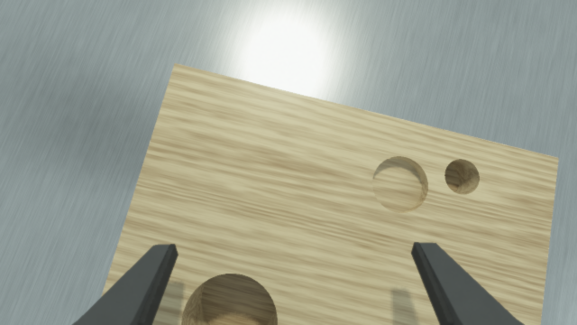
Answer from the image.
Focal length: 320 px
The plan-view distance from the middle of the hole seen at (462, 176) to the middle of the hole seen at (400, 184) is 3.0 cm.
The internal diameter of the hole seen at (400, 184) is 2.7 cm.
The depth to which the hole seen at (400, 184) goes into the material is 0.7 cm.
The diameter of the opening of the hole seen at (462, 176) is 1.7 cm.
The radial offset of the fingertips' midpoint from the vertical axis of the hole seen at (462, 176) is 8.6 cm.
